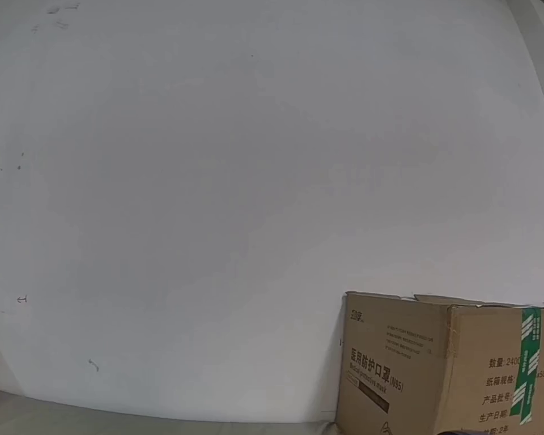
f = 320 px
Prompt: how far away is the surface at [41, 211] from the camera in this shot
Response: 105.9 centimetres

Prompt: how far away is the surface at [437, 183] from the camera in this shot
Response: 126.7 centimetres

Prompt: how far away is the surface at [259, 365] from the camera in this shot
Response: 105.3 centimetres

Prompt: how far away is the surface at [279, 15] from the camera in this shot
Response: 134.0 centimetres

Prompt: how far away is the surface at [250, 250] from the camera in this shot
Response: 112.7 centimetres

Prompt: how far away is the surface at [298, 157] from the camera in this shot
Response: 121.3 centimetres

